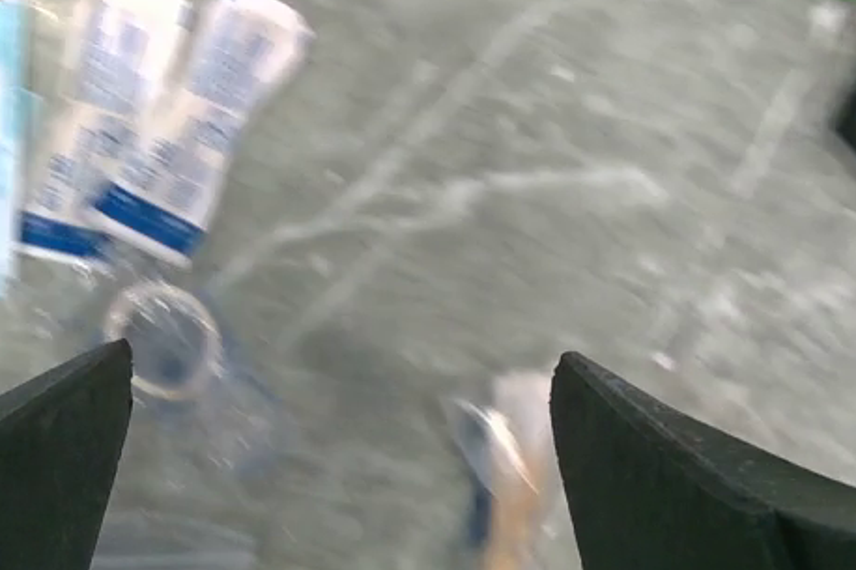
the white packet at column 253, row 38 side relative to gripper (left/right): left
gripper approach distance the white packet at column 253, row 38: 11.8 cm
